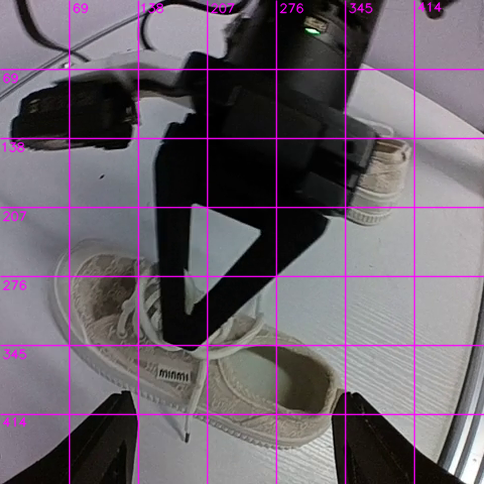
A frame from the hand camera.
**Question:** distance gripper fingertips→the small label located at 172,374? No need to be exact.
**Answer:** 5in.

